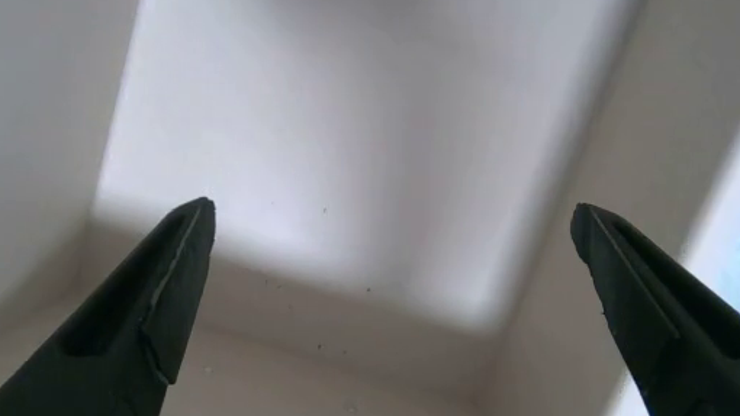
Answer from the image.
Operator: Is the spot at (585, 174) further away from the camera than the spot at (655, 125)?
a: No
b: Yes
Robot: b
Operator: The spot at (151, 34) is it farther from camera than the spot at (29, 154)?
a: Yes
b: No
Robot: a
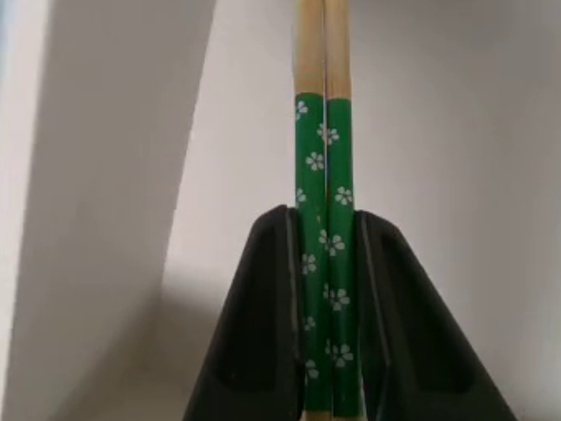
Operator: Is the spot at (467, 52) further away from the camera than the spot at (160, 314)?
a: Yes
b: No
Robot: b
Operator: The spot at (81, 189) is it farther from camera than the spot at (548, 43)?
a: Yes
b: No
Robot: b
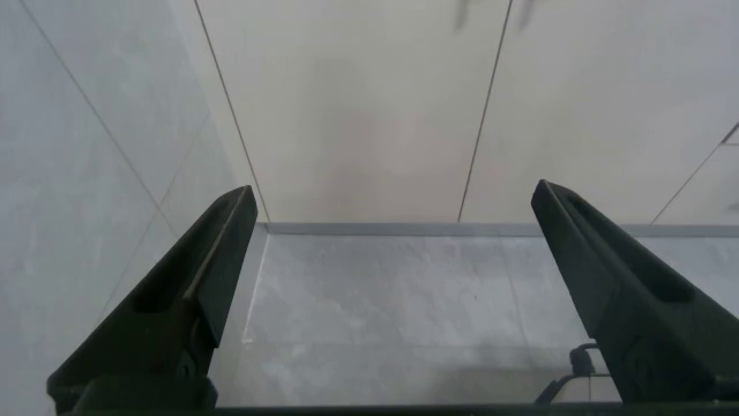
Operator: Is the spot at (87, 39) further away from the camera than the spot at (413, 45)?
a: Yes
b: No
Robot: b
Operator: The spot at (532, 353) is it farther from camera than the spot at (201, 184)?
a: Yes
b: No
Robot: a
